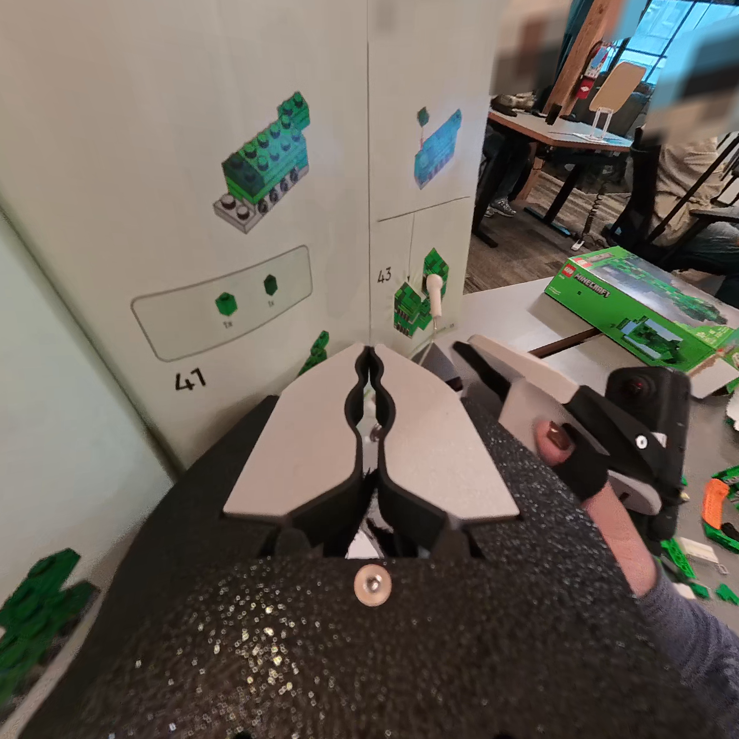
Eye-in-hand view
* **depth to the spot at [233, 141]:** 7 centimeters
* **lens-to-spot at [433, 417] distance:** 9 centimeters
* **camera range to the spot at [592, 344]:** 55 centimeters
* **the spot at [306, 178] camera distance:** 9 centimeters
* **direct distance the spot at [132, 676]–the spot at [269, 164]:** 10 centimeters
